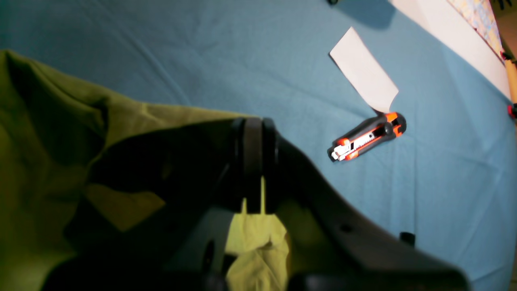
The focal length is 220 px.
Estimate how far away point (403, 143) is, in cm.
36.9
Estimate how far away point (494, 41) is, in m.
0.66
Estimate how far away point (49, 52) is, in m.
0.17
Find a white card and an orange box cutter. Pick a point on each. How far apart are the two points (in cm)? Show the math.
White card: at (361, 69), depth ≈ 34.7 cm
Orange box cutter: at (383, 127), depth ≈ 32.5 cm
Gap in the image plane ≈ 9.6 cm
Depth gap = 34.7 − 32.5 = 2.2 cm
Straight-line distance = √(gap in the image plane² + depth gap²) = √(9.6² + 2.2²) = 9.8 cm
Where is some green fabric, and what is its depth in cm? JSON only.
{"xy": [67, 117], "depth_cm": 15.3}
